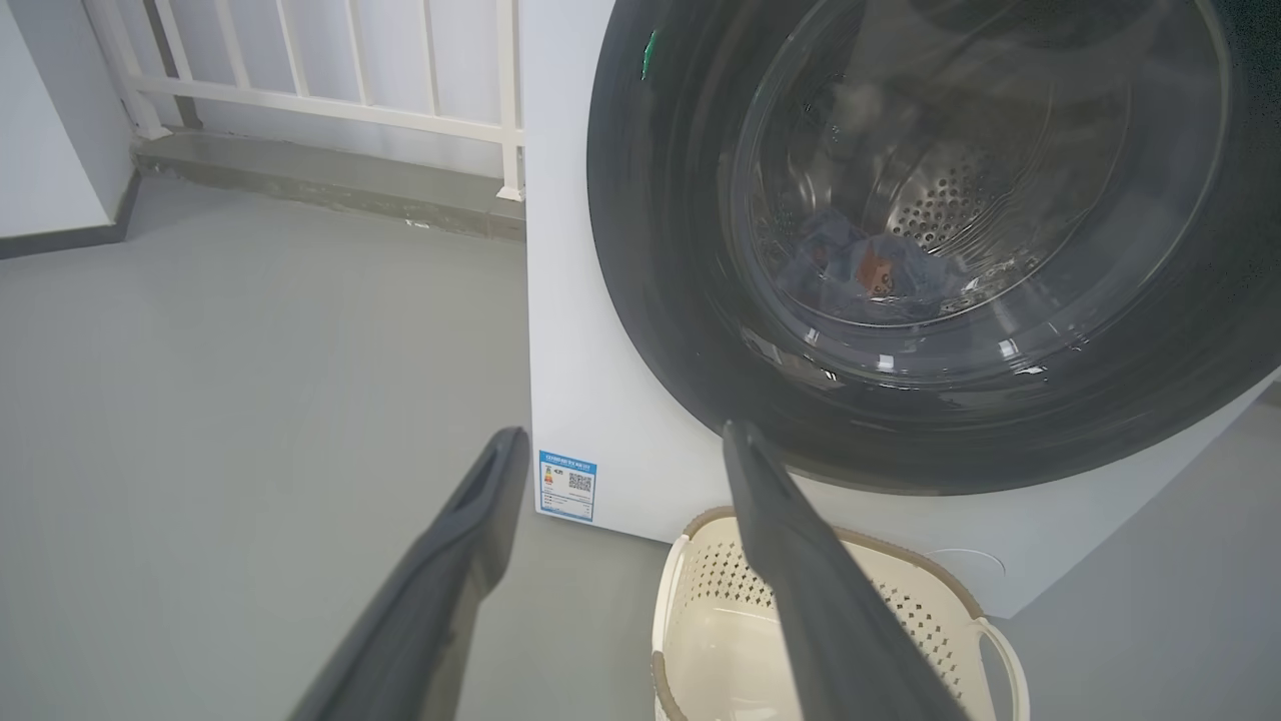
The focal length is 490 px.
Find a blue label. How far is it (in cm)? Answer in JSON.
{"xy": [567, 485], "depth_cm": 56.6}
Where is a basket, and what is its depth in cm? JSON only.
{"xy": [711, 591], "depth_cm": 54.6}
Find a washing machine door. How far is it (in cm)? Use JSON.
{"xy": [651, 251], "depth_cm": 34.5}
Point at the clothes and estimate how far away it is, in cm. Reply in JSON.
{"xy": [871, 275], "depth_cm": 46.1}
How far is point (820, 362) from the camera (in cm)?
41.0
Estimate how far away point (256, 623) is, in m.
0.49
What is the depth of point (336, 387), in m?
0.77
